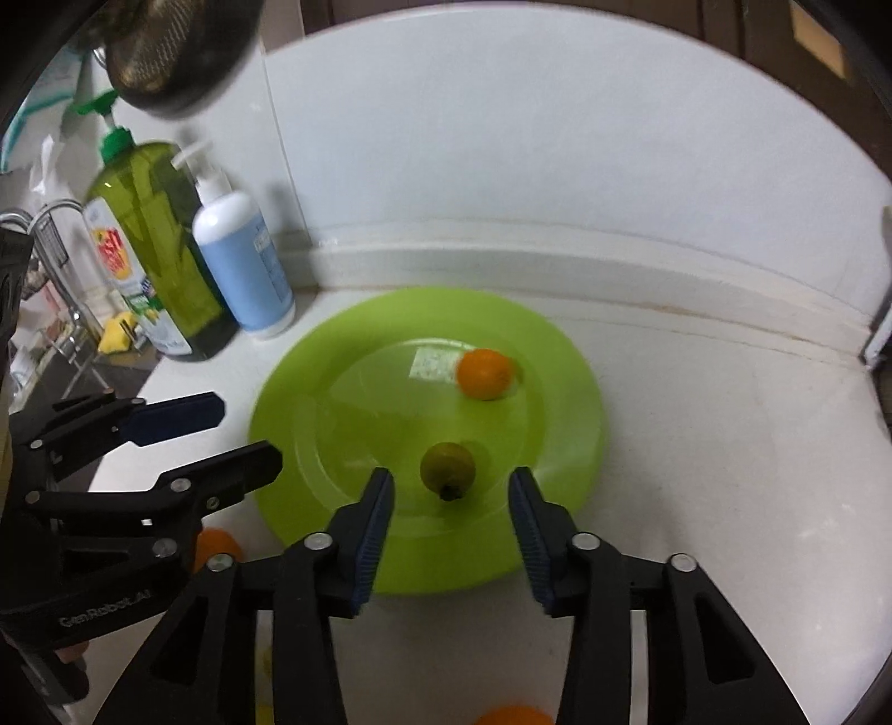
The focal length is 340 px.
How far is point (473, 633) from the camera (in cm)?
13.4
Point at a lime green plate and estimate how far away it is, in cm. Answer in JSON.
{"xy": [313, 424], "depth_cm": 21.1}
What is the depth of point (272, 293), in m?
0.26
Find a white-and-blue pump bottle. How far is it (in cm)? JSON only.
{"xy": [243, 262], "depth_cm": 22.3}
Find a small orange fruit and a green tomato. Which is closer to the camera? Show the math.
Small orange fruit: at (484, 374), depth ~ 20.4 cm
Green tomato: at (447, 467), depth ~ 16.5 cm
Compare the depths: 16.5 < 20.4
Answer: green tomato
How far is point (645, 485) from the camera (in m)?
0.17
